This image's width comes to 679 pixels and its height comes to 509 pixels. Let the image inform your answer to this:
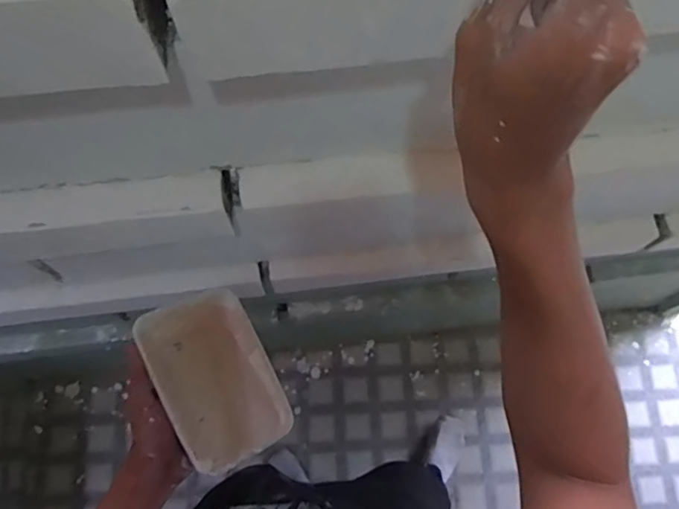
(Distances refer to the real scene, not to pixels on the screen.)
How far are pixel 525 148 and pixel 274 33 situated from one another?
166mm

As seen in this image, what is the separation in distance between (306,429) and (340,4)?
1.360 m

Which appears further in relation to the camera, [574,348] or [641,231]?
[641,231]

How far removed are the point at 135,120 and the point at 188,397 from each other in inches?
11.02

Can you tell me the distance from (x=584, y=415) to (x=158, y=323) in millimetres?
412

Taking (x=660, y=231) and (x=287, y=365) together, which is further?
(x=287, y=365)

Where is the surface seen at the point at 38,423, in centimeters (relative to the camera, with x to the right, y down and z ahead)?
(-77.4, 43.5, 142.1)

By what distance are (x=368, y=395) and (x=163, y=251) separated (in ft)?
3.207

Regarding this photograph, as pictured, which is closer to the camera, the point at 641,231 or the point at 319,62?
the point at 319,62

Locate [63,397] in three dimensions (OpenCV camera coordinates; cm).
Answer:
(-72.8, 37.8, 145.9)

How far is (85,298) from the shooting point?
759mm

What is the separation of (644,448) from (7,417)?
172.9cm

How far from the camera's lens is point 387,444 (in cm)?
151.8

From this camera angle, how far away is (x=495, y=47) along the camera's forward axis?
0.232 m

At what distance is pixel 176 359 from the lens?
57.6cm

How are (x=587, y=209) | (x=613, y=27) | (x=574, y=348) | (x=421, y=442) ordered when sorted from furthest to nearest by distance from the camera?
(x=421, y=442) > (x=587, y=209) > (x=574, y=348) > (x=613, y=27)

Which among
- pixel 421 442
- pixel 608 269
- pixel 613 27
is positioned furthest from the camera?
pixel 421 442

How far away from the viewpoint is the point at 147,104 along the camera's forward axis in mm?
480

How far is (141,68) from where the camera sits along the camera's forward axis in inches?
13.26

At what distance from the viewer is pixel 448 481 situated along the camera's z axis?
4.880ft

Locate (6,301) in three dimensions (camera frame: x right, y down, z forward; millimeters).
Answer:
(-478, 67, 793)

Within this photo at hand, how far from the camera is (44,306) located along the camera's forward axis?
0.802 m

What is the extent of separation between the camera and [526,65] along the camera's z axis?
8.47 inches
